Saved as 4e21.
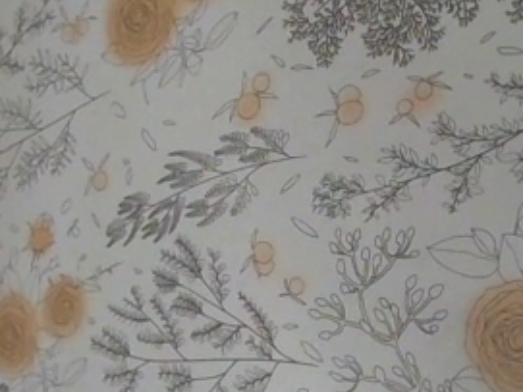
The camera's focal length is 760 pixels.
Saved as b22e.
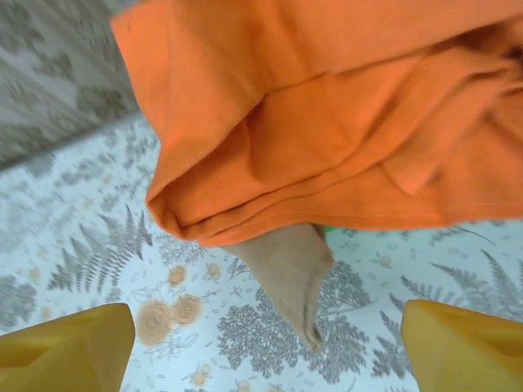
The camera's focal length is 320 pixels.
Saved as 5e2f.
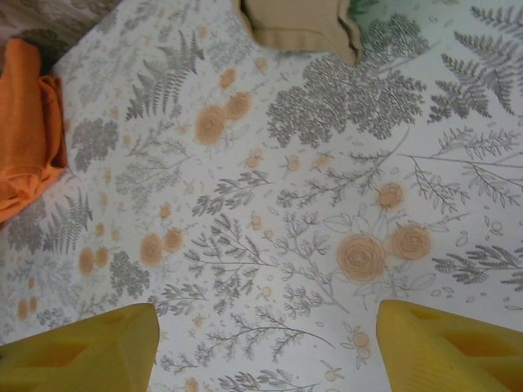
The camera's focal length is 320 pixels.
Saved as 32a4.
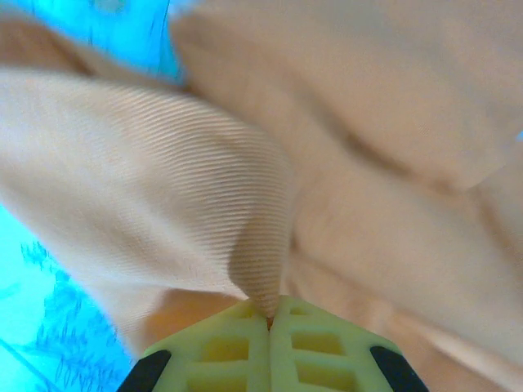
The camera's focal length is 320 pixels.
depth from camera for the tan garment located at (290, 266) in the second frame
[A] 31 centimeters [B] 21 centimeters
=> [B] 21 centimeters
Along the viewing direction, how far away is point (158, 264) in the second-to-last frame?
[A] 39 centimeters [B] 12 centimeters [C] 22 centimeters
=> [A] 39 centimeters
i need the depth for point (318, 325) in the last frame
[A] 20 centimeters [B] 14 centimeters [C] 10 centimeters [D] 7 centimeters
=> [D] 7 centimeters
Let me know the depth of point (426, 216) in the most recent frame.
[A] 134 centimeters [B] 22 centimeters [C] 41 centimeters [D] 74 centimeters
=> [B] 22 centimeters
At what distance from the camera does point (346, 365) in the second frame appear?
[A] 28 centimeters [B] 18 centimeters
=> [A] 28 centimeters
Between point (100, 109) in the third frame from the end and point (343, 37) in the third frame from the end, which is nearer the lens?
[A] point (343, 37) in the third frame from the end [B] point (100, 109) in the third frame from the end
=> [A] point (343, 37) in the third frame from the end
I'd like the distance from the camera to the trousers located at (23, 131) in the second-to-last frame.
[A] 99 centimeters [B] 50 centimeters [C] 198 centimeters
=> [B] 50 centimeters
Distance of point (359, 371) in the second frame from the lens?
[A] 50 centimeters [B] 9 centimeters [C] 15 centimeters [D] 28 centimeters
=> [D] 28 centimeters
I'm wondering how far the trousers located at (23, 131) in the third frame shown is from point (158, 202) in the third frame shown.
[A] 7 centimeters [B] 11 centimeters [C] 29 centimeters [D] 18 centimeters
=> [C] 29 centimeters
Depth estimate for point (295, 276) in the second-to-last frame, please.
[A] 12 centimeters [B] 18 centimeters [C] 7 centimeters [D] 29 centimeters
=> [D] 29 centimeters
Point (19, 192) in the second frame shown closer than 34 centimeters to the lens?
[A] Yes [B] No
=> [B] No
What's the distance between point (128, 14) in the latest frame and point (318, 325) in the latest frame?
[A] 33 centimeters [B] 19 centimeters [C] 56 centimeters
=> [B] 19 centimeters
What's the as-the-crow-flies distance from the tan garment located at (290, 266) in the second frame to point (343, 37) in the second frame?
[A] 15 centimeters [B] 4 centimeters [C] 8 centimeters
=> [A] 15 centimeters
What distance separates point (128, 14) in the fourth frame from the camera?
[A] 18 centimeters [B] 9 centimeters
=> [A] 18 centimeters
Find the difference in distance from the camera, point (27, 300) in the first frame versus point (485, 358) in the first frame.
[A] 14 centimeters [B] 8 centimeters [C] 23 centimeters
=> [A] 14 centimeters
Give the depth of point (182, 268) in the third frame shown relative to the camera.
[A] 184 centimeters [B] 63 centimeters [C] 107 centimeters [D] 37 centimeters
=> [D] 37 centimeters
